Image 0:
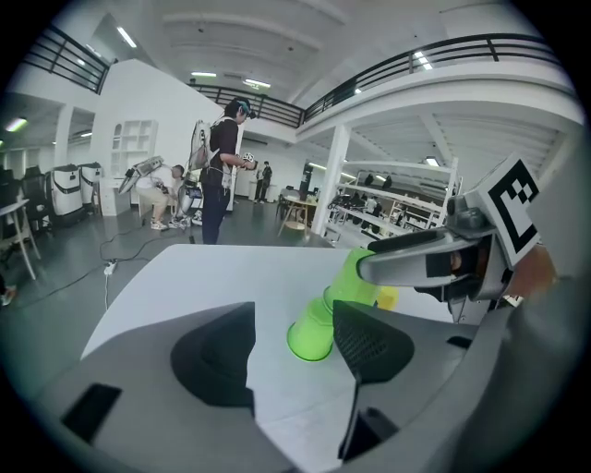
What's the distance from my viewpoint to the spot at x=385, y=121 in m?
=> 2.02 m
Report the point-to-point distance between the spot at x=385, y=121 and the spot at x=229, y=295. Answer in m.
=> 3.50 m
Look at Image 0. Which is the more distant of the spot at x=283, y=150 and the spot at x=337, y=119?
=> The spot at x=283, y=150
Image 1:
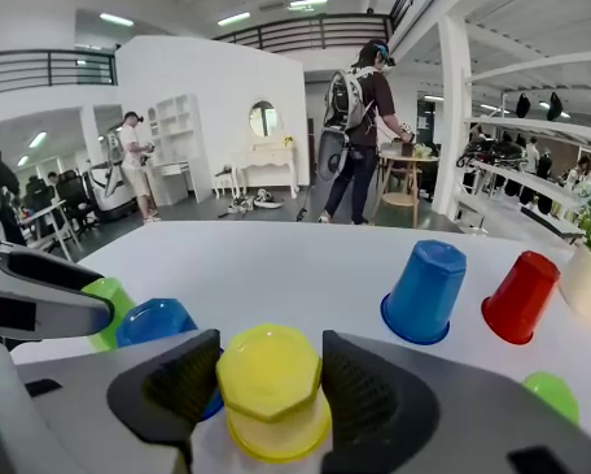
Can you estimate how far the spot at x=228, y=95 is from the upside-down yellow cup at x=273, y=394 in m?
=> 3.88 m
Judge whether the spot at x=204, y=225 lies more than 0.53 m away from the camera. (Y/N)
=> N
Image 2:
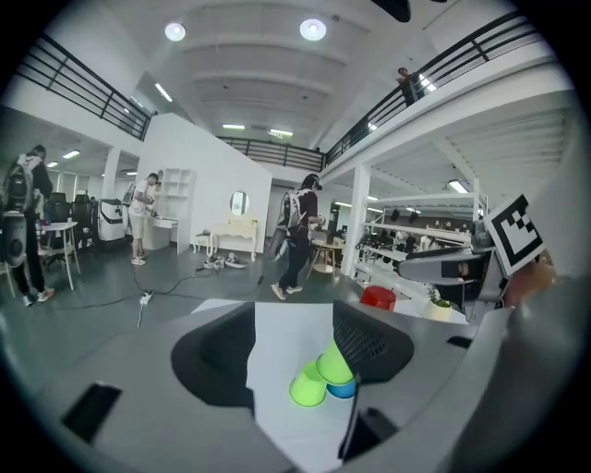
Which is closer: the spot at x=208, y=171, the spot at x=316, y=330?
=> The spot at x=316, y=330
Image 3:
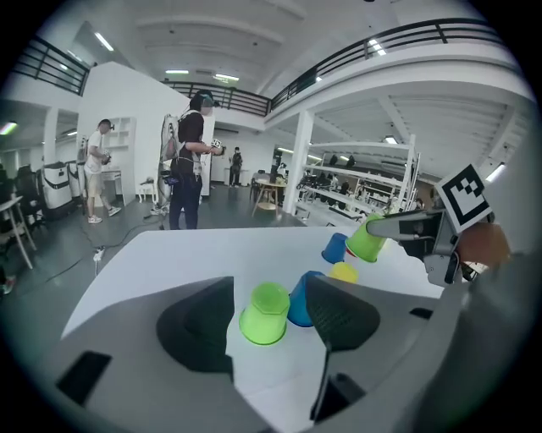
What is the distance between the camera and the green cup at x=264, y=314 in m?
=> 0.13 m
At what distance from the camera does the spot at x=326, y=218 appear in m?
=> 2.27 m
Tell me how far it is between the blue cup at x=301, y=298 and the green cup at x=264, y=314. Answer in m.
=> 0.06 m
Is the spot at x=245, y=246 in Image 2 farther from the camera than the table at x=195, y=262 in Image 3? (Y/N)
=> Y
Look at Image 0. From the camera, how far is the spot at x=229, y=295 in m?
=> 0.25 m
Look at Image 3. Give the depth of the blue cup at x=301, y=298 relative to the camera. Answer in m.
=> 0.16 m
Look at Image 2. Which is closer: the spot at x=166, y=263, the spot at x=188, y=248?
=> The spot at x=166, y=263
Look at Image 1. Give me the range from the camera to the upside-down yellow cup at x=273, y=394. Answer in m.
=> 0.07 m
